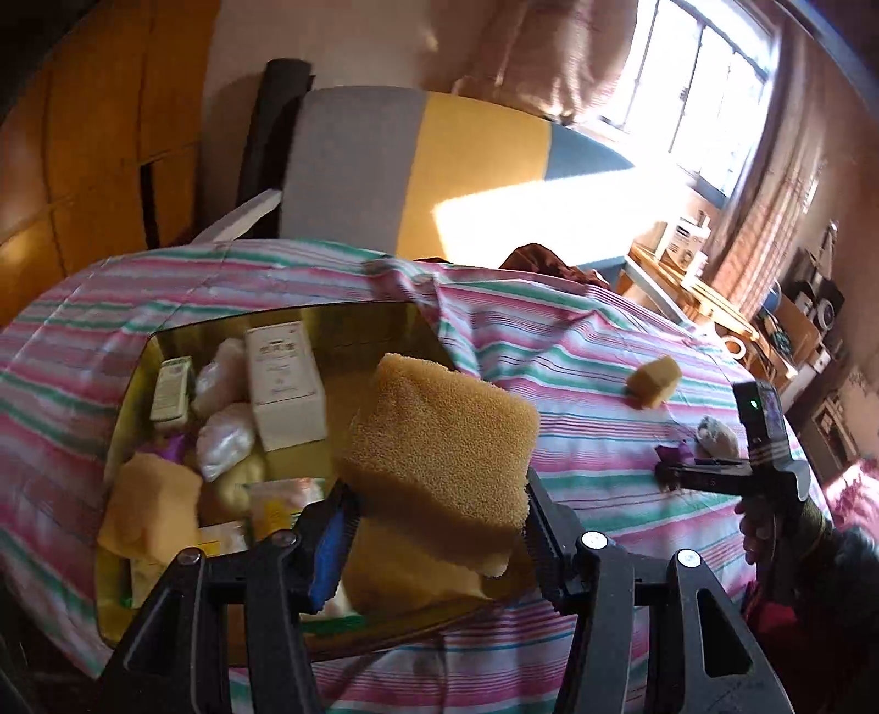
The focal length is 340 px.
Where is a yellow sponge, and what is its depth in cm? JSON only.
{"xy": [434, 455], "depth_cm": 9.3}
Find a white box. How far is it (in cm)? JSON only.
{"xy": [285, 380], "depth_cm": 22.8}
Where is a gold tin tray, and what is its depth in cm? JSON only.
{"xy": [407, 596], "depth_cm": 18.6}
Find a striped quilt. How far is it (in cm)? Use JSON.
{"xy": [560, 343], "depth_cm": 41.0}
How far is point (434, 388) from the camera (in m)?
0.107
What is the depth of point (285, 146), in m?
0.778
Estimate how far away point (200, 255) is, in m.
0.417
